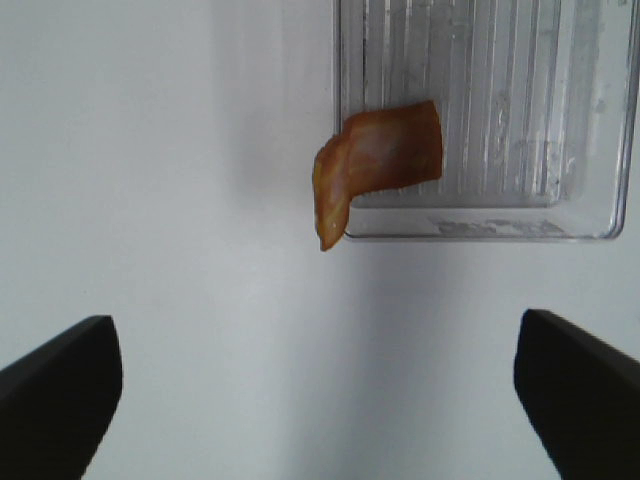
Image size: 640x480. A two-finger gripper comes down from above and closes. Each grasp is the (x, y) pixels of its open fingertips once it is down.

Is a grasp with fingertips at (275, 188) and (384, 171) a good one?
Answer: Yes

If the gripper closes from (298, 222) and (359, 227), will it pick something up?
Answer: Yes

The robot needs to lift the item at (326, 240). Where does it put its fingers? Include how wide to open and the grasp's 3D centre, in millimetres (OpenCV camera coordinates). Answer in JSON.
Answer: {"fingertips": [[290, 189], [369, 188]], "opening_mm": 36, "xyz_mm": [5, -13, 224]}

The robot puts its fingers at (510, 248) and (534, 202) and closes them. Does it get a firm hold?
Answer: Yes

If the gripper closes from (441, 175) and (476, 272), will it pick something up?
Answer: Yes

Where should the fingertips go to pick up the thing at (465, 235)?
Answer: [[466, 249], [467, 199]]

